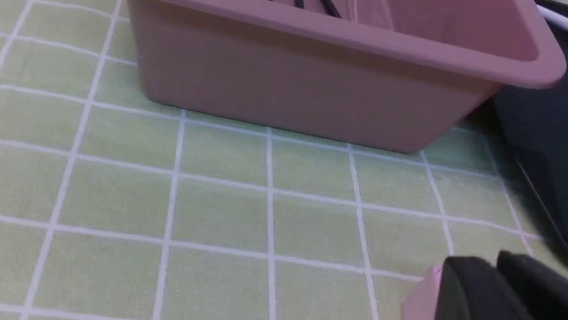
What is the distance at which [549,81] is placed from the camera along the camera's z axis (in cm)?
26.7

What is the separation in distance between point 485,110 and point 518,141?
0.061 m

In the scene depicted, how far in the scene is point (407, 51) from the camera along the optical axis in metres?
0.250

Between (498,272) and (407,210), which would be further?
(407,210)

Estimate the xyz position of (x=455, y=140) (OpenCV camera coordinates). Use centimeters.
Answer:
(10.7, -1.2, 36.8)

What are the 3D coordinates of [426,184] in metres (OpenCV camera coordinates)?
(0.080, 0.014, 0.331)

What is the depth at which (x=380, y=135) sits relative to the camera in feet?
1.067

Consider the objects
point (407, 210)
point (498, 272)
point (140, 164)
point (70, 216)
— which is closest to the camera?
point (498, 272)

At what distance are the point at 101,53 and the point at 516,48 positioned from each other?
0.733ft

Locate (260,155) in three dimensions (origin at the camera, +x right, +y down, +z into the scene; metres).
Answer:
(-0.012, -0.003, 0.308)

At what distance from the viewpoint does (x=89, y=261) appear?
0.776 feet

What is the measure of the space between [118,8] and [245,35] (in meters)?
0.138

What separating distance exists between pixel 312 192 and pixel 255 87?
0.061 metres

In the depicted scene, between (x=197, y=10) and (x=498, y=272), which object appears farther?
(x=197, y=10)

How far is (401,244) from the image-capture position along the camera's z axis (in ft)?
0.969

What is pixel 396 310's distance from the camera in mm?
267

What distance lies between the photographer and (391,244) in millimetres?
293

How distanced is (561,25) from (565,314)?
466mm

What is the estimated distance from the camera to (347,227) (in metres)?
0.292

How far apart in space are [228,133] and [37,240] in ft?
0.374

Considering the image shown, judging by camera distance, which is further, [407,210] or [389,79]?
[407,210]

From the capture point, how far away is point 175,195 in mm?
272

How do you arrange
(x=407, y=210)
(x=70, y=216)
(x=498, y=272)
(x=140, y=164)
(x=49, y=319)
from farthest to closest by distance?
(x=407, y=210), (x=140, y=164), (x=70, y=216), (x=49, y=319), (x=498, y=272)
